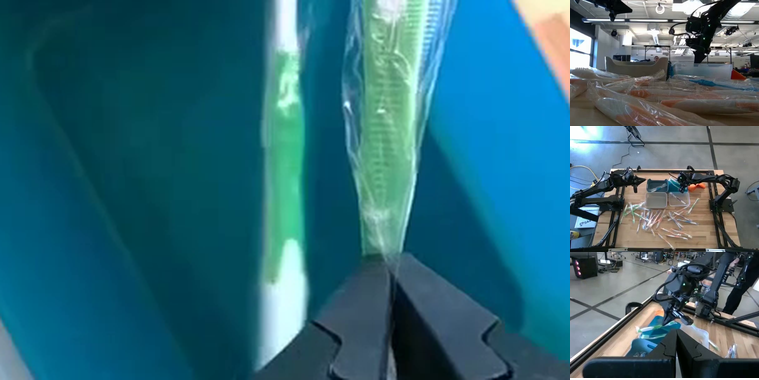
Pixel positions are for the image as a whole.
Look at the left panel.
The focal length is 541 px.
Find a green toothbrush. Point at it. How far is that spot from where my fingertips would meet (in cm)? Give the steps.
Where the fingertips would meet: at (394, 271), depth ≈ 10.9 cm
Green toothbrush: at (390, 99), depth ≈ 10.1 cm
Ahead = object depth - fingertip depth = 10.1 - 10.9 = -0.8 cm
Right of the fingertips ≈ -0.1 cm
Down from the fingertips ≈ -3.4 cm
Distance = √(ahead² + right² + down²) = √((-0.8)² + (-0.1)² + (-3.4)²) = 3.5 cm
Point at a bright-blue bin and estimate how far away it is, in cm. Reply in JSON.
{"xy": [117, 130], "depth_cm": 16.8}
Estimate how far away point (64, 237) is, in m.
0.14
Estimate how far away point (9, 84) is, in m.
0.16
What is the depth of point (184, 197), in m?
0.17
